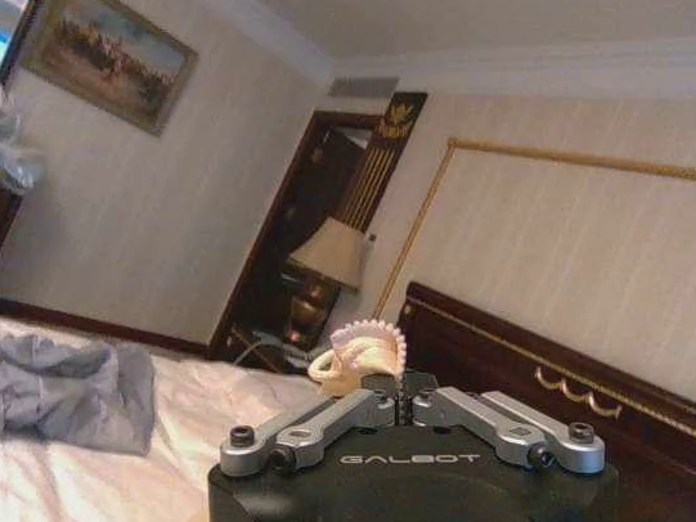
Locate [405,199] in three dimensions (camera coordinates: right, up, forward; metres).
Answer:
(0.337, 0.352, 2.922)

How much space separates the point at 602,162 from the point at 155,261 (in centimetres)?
288.9

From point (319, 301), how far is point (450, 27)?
164.9 centimetres

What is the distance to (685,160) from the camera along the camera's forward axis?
6.167 feet

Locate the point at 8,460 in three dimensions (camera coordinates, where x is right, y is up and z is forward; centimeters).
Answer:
(-58.2, -34.4, 88.1)

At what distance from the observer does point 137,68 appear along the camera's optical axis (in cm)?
320.6

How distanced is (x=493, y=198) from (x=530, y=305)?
0.600m

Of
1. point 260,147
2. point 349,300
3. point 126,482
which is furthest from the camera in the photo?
point 260,147

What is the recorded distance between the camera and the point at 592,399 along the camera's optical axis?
1.798m

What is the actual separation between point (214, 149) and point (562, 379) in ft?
9.107

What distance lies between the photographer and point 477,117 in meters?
2.725

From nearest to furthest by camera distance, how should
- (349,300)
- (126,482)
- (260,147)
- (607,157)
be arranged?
(126,482)
(607,157)
(349,300)
(260,147)

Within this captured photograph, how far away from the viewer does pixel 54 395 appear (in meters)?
0.996

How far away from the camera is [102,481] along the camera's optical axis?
93.8 cm

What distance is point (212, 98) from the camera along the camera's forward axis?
3.535m

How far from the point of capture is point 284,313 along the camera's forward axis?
3.952m

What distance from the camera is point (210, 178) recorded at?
3671 mm

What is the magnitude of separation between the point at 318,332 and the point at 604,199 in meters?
1.655

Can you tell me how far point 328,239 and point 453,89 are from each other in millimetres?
1154

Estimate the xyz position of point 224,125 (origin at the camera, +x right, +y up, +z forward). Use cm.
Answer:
(-87.2, 96.2, 363.1)

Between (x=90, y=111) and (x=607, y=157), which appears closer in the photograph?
(x=607, y=157)

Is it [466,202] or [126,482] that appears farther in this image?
[466,202]

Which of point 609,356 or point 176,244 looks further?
point 176,244
